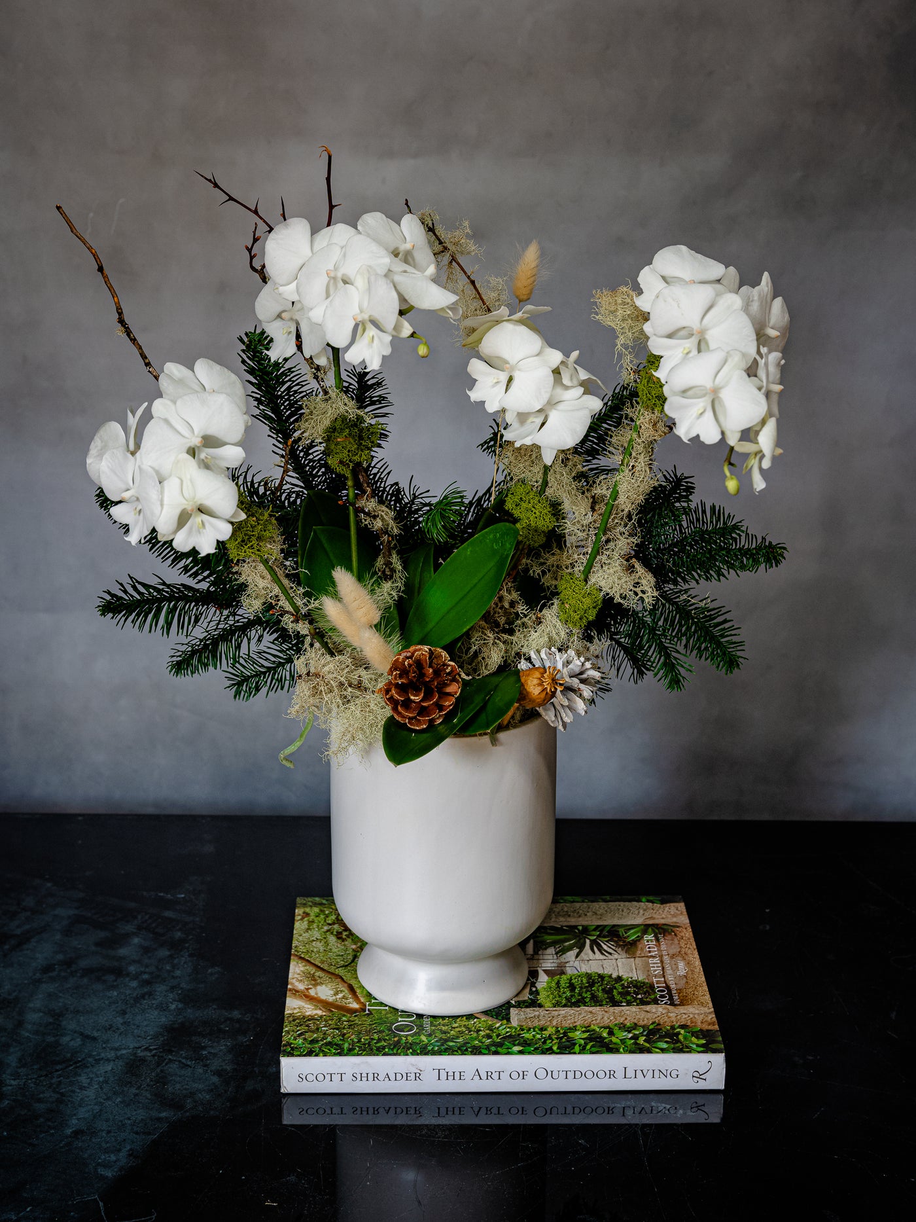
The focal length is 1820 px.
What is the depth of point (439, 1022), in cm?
123.3
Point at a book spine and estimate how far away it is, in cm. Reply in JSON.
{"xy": [504, 1075], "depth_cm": 121.0}
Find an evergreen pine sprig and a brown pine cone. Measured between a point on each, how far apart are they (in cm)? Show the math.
Evergreen pine sprig: pixel (164, 605), depth ≈ 128.0 cm
Brown pine cone: pixel (421, 686), depth ≈ 111.3 cm
Gap in the image plane ≈ 19.2 cm
Depth gap = 128.0 - 111.3 = 16.7 cm
Distance = sqrt(gap in the image plane^2 + depth gap^2) = sqrt(19.2^2 + 16.7^2) = 25.4 cm
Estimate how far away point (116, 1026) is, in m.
1.291
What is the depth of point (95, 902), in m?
1.473
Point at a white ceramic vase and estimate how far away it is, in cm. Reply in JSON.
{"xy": [446, 866], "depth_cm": 118.3}
